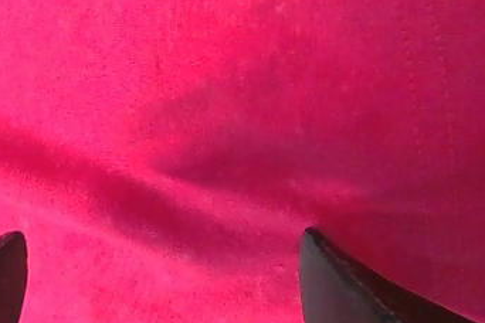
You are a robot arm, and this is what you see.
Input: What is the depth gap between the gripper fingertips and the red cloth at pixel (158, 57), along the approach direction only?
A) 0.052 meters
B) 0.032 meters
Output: B)
